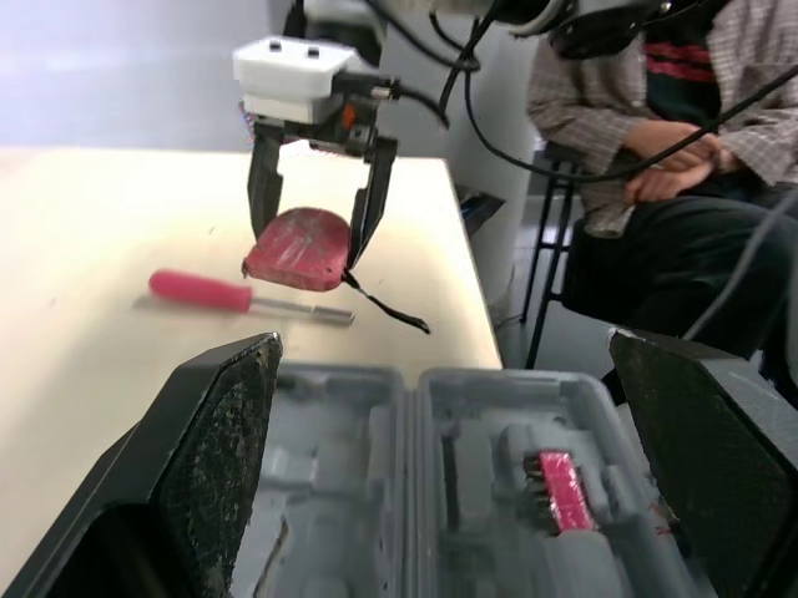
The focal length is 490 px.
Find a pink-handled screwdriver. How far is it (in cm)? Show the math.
Position in the image: (183, 287)
Endpoints: (149, 280), (351, 323)
Size in the image = √((351 − 149)² + (323 − 280)²) = 207 px
Physical size ≈ 17.1 cm
Distance from the camera = focal length × physical size ÷ size in the image = 490 × 17.1 ÷ 207 = 40.5 cm
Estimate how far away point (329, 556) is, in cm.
22.2
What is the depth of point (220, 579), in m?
0.07
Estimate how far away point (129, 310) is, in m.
0.39
